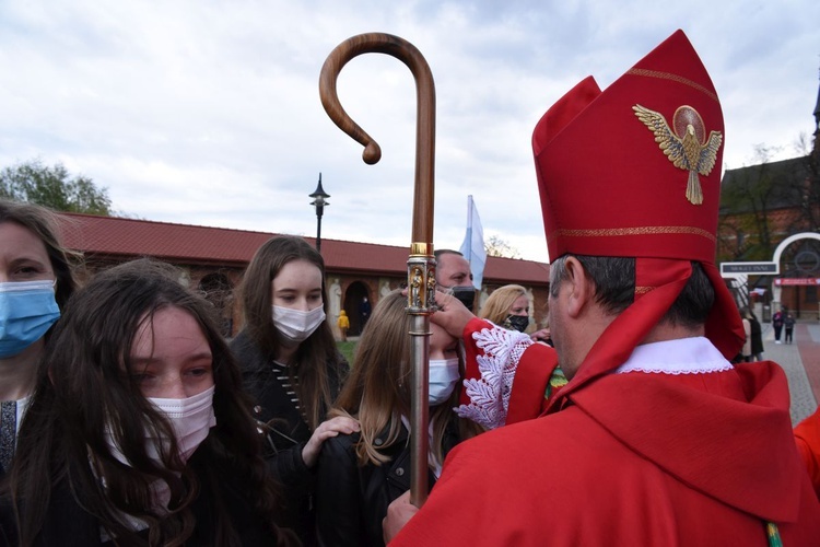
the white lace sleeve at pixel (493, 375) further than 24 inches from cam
Yes
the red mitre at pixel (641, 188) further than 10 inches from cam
Yes
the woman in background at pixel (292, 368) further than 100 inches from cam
No
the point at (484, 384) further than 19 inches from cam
Yes
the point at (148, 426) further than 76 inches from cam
No
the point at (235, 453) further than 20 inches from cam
Yes
